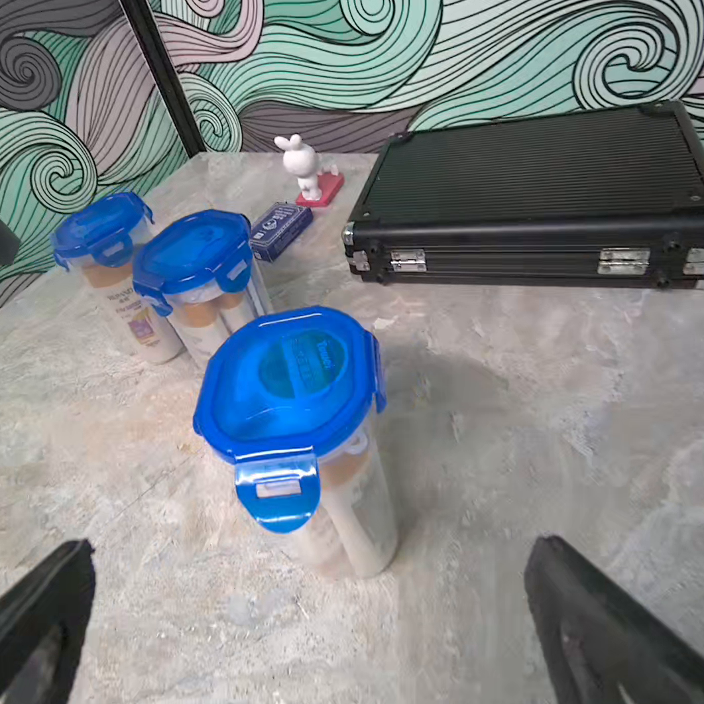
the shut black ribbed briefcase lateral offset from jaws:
20.7 centimeters to the right
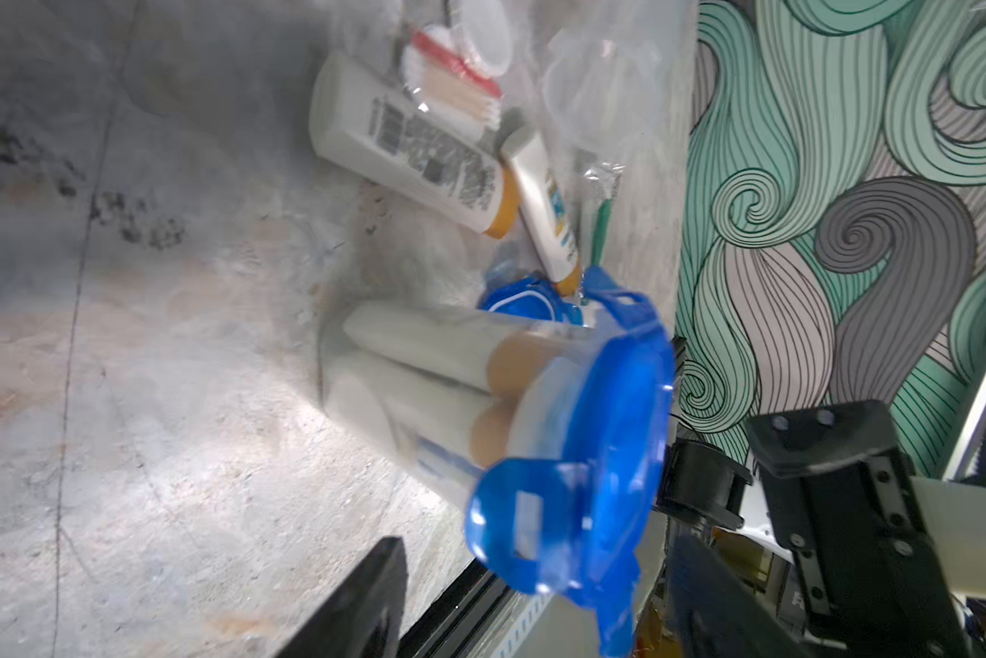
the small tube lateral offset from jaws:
0.6 centimeters to the right
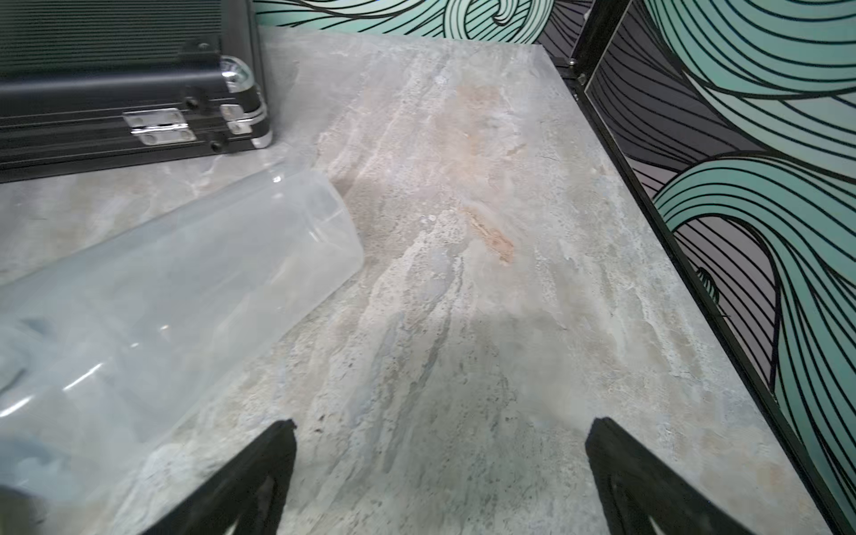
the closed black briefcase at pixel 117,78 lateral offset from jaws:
20.5 centimeters to the left
